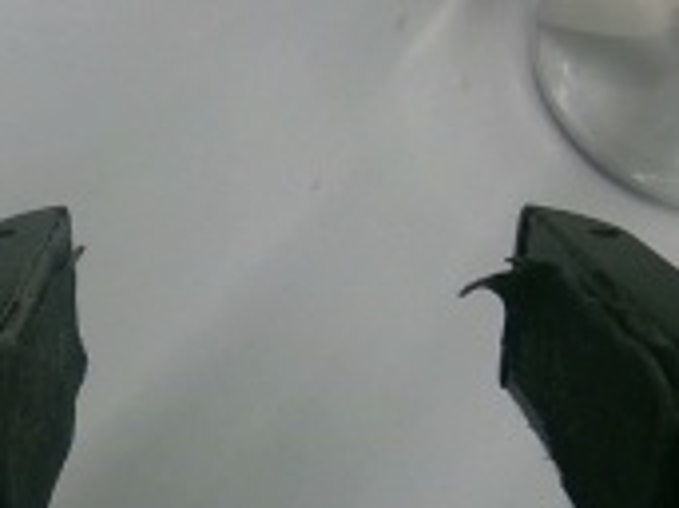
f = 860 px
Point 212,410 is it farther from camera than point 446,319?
Nope.
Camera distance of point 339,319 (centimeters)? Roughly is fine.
18 cm.
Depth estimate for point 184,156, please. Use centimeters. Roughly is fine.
19 cm.
